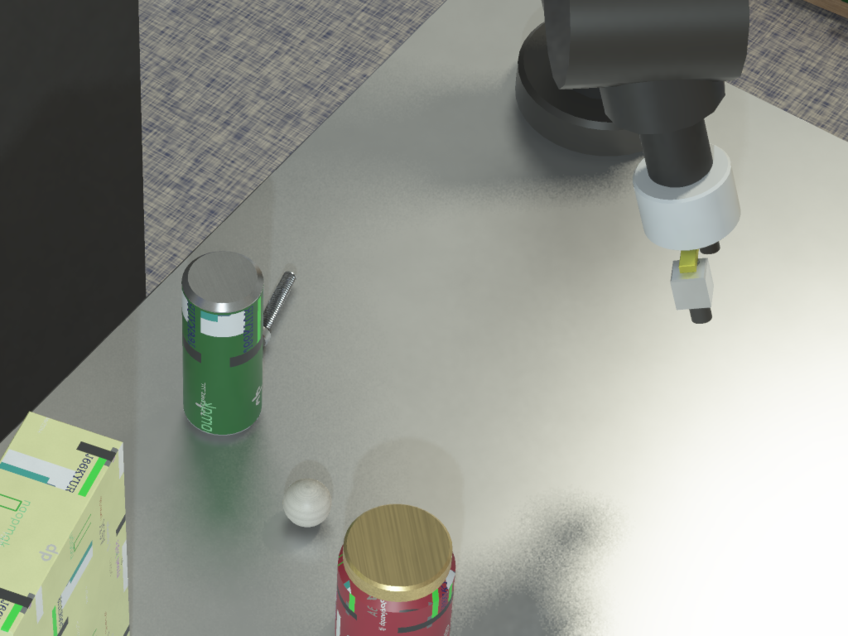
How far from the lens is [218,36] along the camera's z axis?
3.429 m

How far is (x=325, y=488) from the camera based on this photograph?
2121mm

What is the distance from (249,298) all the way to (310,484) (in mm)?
130

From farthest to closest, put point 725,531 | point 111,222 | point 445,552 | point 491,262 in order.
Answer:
point 111,222, point 491,262, point 725,531, point 445,552

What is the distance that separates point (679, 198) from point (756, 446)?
10.84 inches

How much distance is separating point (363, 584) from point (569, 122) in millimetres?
488

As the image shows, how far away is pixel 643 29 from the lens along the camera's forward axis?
1879mm

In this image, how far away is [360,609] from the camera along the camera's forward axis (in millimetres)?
2008

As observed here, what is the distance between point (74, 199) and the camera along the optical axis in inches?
113.41

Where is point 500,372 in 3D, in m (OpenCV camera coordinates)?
(0.053, 0.037, 2.228)

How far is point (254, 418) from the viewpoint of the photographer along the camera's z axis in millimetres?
2180

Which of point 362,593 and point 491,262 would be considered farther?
point 491,262

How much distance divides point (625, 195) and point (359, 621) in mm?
467

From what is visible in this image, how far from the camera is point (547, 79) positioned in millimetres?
2368

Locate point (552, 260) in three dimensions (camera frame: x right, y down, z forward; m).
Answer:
(0.091, -0.041, 2.299)

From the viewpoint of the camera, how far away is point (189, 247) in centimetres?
323.1

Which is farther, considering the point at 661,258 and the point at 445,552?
the point at 661,258

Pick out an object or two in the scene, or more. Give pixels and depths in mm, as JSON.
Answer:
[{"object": "can", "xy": [222, 342], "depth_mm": 2102}, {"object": "jar", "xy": [395, 575], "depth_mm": 1991}]
